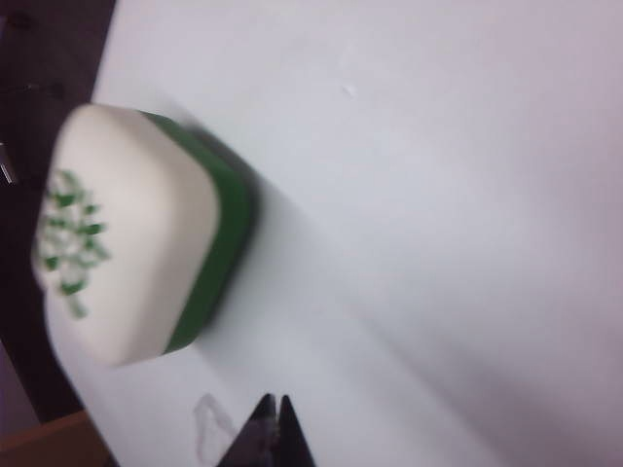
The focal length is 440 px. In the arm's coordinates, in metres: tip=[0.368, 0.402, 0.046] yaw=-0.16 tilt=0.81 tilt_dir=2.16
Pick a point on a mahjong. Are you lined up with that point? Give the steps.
Mahjong: at (137, 234)
Going straight down, the gripper lands at: (423, 338)
Gap right in the image ≈ -0.088 m
Gap up in the image ≈ 0.034 m
Image right, in the arm's axes = (cos(yaw), sin(yaw)) = (cos(-0.16), sin(-0.16)) = (0.987, -0.159)
Image up, in the arm's axes = (-sin(yaw), cos(yaw)) = (0.159, 0.987)
Move = gap right × image right + gap up × image up = -0.088 × (0.987, -0.159) + 0.034 × (0.159, 0.987) = (-0.081, 0.048) m
New position = tip + move = (0.368, 0.402) + (-0.081, 0.048) = (0.287, 0.450) m
Distance to move = √((-0.081)² + 0.048²) = 0.094 m
Lined up (within 0.02 m)? 0.094 ≥ 0.02, so no
